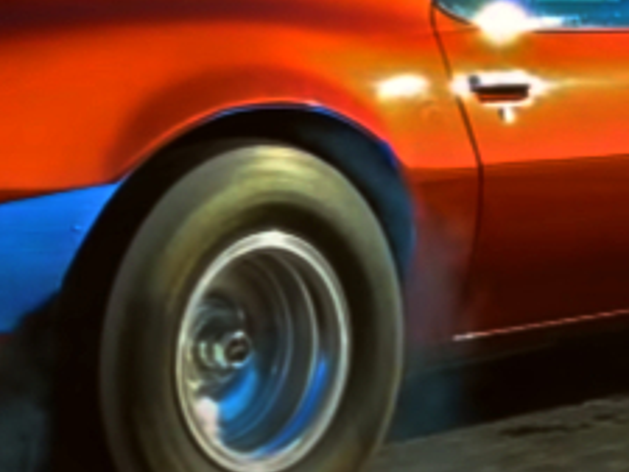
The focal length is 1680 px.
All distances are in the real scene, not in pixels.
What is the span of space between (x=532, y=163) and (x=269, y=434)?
847mm

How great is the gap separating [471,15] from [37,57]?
3.72 feet

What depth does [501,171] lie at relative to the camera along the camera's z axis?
3556 millimetres

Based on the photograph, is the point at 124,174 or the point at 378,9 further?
the point at 378,9

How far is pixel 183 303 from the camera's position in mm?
2998

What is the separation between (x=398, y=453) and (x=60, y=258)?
1364mm

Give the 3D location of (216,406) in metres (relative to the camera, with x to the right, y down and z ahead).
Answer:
(-0.19, 0.32, 3.22)

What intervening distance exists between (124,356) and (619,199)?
1.39 meters

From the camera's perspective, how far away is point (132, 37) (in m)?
3.03

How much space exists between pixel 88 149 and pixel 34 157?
0.10 meters

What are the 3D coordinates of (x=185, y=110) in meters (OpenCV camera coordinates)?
(-0.23, -0.23, 3.03)

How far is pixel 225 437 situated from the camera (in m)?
3.22

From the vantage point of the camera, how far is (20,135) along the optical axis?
112 inches

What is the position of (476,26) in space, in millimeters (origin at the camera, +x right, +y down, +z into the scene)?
(351, -454, 3643)

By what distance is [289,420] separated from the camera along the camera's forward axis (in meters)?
3.28

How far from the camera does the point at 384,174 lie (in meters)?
3.39

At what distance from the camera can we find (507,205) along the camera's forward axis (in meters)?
3.58

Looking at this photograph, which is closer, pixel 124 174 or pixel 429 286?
pixel 124 174

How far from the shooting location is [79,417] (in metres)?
2.93

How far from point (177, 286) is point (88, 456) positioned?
13.2 inches
